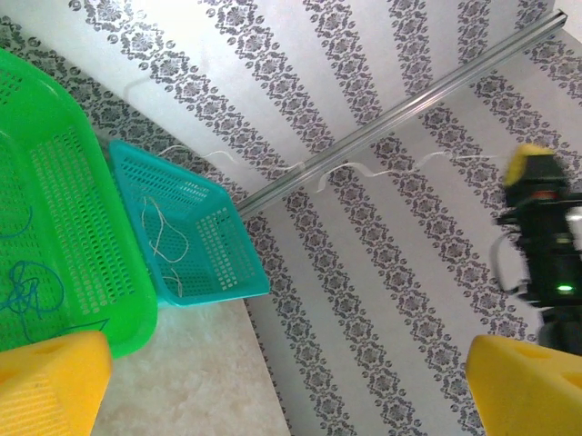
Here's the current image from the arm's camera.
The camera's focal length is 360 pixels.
gripper lateral delta to the green basket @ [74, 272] = 26 cm to the left
forward reach from the gripper tips to the green basket = 29 cm
